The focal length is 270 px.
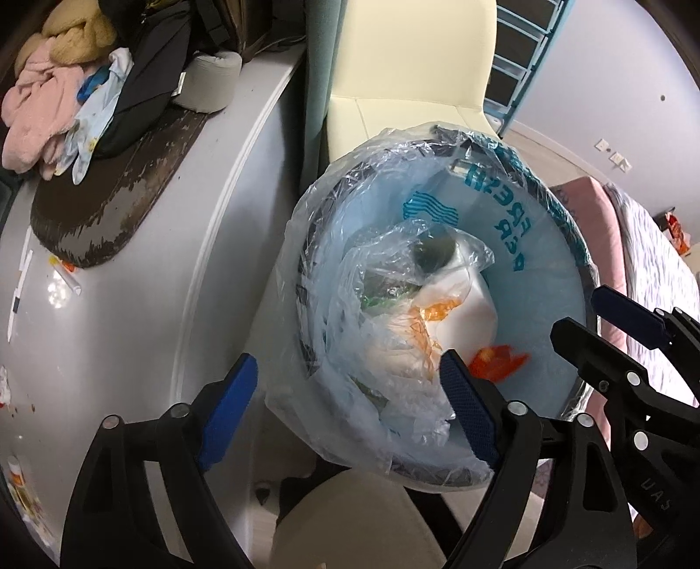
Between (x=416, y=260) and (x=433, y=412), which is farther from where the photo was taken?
(x=416, y=260)

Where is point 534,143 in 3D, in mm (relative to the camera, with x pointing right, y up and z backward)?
(1142, 858, -1185)

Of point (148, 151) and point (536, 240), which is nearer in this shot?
point (536, 240)

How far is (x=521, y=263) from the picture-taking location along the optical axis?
0.23 metres

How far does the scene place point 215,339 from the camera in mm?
324

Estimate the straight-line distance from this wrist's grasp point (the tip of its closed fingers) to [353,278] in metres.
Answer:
0.06

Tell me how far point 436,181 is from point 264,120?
0.26m

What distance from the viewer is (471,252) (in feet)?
0.70

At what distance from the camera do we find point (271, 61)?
0.34m

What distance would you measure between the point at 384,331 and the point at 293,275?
0.07 metres

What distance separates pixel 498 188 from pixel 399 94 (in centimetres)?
47.5

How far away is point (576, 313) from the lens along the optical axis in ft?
0.56

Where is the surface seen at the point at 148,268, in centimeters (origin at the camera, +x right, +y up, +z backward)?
(-21.7, 1.7, -23.5)

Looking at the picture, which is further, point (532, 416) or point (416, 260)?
point (416, 260)

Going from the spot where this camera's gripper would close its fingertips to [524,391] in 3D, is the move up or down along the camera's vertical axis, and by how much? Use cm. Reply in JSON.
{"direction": "down", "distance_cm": 6.6}

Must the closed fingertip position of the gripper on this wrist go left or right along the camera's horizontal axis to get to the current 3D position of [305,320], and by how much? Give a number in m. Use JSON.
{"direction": "left", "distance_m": 0.021}

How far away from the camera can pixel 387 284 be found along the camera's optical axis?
0.21 m

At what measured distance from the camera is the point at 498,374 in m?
0.23

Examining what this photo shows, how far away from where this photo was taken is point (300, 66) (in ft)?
1.21

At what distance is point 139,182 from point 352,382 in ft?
1.00

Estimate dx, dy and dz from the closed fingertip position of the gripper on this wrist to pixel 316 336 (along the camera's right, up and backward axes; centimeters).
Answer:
(-1.5, 0.9, -0.2)

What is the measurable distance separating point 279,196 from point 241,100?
29.6cm

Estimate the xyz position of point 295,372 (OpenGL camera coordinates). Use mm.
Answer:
(-26, -44, -128)

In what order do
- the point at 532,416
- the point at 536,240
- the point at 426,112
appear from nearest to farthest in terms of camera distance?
the point at 532,416
the point at 536,240
the point at 426,112

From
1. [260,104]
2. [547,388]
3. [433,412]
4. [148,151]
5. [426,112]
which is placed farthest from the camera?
[426,112]

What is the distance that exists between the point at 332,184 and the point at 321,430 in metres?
0.14

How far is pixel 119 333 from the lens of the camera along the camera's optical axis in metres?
0.21
